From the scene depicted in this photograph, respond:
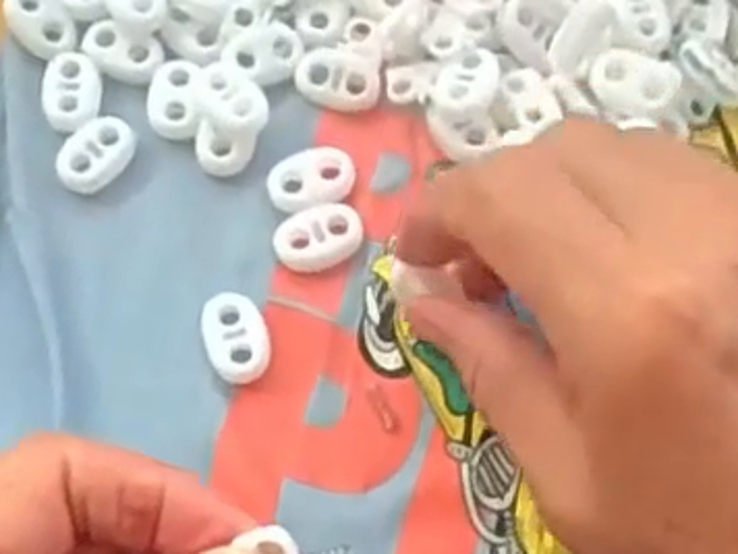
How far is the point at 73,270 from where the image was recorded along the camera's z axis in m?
0.288

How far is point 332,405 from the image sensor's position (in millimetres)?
281

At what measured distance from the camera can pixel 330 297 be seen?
29.1cm

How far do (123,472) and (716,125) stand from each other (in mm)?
191

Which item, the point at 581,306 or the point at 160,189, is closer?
the point at 581,306

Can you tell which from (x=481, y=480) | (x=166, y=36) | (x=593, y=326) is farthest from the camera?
(x=166, y=36)

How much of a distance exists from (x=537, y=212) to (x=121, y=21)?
0.139 metres

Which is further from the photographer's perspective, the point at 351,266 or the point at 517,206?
the point at 351,266

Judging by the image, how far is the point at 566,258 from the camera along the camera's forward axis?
0.217 m

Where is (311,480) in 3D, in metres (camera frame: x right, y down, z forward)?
(-0.013, 0.048, 0.273)

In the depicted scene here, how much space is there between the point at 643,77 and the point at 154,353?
0.142 metres

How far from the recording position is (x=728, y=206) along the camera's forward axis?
0.223m

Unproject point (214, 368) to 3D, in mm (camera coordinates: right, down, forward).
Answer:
(-37, 22, 280)

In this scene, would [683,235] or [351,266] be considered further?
[351,266]

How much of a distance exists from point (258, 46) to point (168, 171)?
0.137 feet

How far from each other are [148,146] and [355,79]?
57 mm

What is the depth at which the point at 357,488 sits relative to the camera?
27.4 centimetres

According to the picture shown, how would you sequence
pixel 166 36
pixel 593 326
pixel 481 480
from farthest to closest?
pixel 166 36 > pixel 481 480 > pixel 593 326

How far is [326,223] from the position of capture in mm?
294

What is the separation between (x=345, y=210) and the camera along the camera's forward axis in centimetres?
29.6

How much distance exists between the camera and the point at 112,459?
8.29 inches

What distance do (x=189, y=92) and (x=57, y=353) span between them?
7.8cm

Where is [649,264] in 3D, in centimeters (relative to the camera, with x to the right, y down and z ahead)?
(5.0, -0.2, 21.3)
